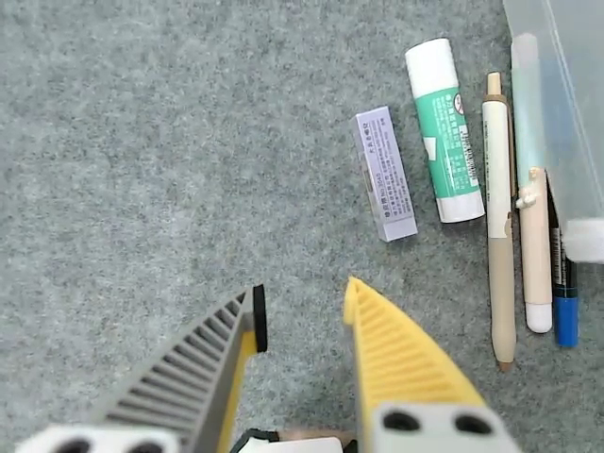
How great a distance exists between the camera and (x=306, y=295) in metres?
0.211

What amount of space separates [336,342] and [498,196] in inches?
4.09

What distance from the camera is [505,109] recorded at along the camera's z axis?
19.9cm

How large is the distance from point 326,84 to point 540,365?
6.92 inches

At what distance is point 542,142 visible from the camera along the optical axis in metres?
0.203

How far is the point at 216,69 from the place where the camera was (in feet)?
0.659

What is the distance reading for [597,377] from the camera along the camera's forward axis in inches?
8.57

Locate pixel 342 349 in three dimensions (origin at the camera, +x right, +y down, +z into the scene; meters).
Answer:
(0.025, 0.064, 0.213)

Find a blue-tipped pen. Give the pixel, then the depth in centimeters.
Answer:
(565,316), 20.8 centimeters

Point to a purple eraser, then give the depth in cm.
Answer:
(386, 174), 19.1 cm

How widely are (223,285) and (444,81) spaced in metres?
0.138

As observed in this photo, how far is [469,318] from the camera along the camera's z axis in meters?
0.214

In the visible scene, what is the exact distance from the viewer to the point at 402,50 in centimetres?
20.1

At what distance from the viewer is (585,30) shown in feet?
0.661

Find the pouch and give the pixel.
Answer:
(566,85)

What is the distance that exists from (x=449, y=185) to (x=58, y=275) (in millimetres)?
189

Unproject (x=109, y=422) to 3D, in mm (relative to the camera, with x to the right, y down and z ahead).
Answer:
(-32, 35, 75)

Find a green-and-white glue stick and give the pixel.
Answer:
(445, 132)
